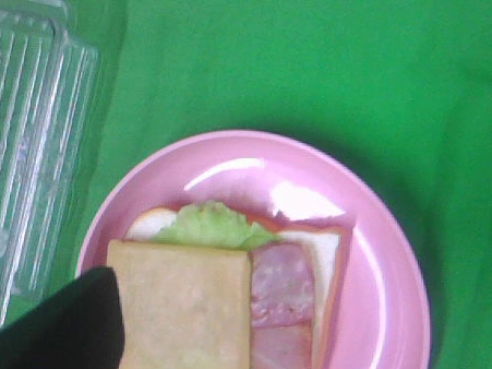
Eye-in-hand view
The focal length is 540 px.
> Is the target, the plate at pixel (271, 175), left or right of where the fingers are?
left
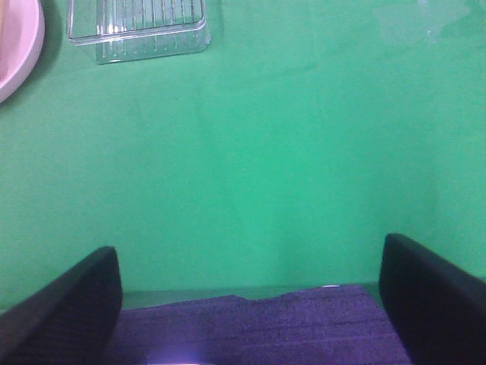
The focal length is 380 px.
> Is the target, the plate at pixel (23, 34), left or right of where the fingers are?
left
